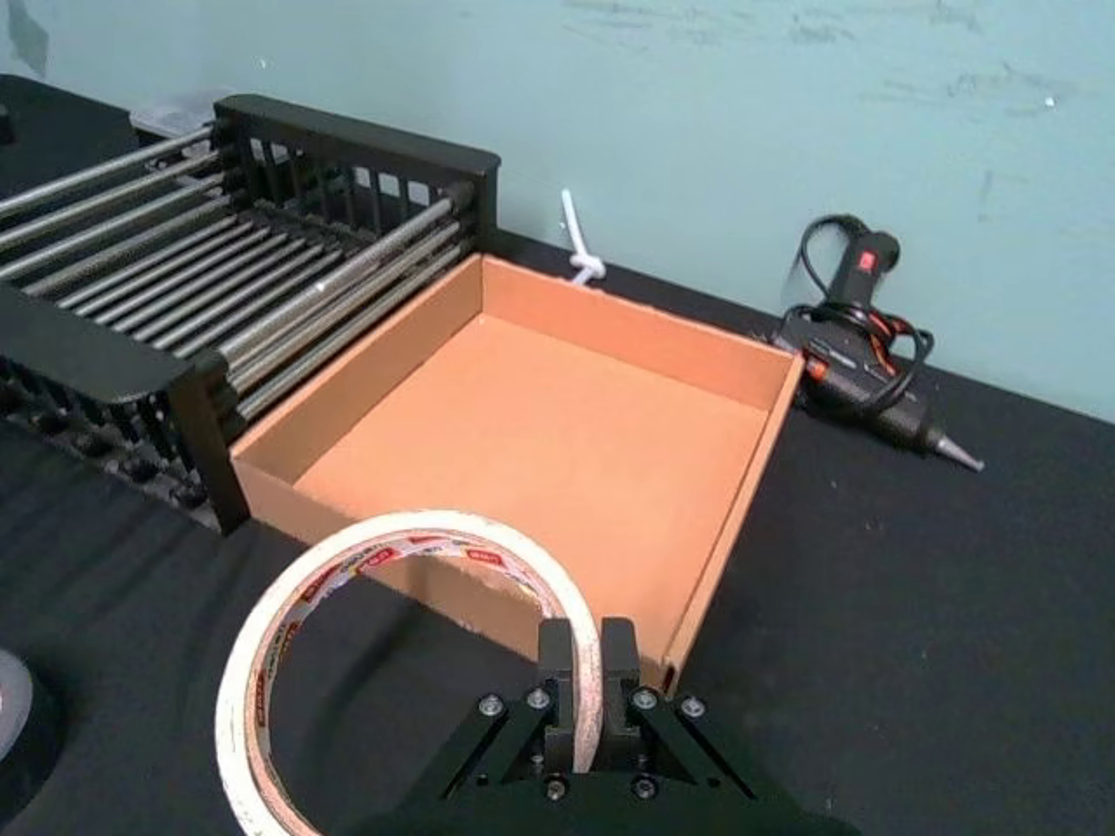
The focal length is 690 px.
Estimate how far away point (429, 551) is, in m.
0.193
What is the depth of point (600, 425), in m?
0.362
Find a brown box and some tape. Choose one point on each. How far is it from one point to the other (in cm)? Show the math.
Brown box: pixel (605, 425), depth ~ 36.2 cm
Tape: pixel (455, 535), depth ~ 18.8 cm
Offset across the image ~ 6.0 cm
Depth offset = 36.2 - 18.8 = 17.4 cm
Straight-line distance = sqrt(offset across the image**2 + depth offset**2) = sqrt(6.0**2 + 17.4**2) = 18.4 cm
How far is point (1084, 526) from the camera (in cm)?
32.8
